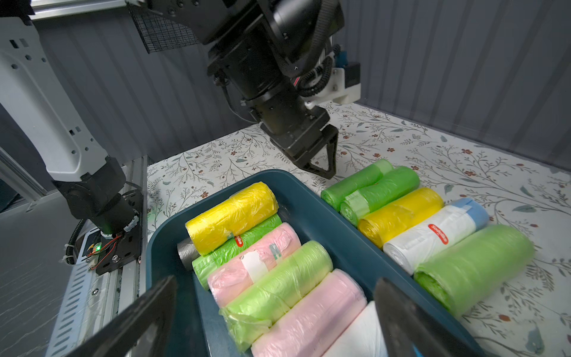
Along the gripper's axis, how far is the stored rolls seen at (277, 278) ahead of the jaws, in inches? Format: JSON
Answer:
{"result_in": 4.0}
